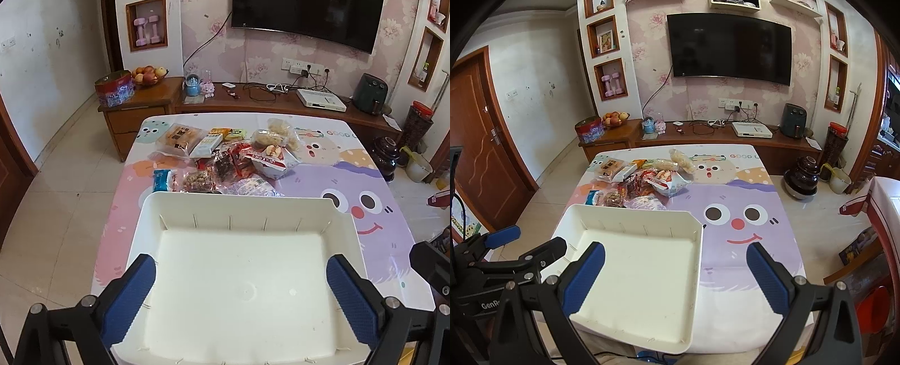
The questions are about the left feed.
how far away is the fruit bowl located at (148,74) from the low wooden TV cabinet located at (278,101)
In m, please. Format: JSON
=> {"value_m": 0.88}
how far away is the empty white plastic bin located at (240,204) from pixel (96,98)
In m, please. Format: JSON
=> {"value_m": 2.98}
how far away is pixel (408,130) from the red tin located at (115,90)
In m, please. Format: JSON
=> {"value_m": 2.20}
